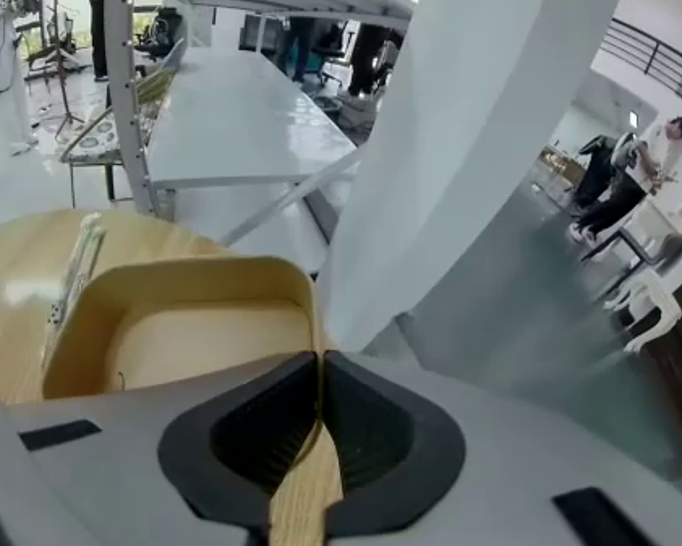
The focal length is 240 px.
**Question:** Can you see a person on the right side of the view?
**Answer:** Yes, there is one.

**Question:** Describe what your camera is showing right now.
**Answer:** A gripper is at the edge of a shallow tan container on a round wooden surface, with a white pillar, a long white table and people in a bright room beyond.

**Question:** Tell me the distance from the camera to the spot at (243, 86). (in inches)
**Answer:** Approx. 30.3 inches

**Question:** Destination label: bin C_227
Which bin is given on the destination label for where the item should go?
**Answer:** The item should go to bin C_227.

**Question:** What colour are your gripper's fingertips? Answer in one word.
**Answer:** Black

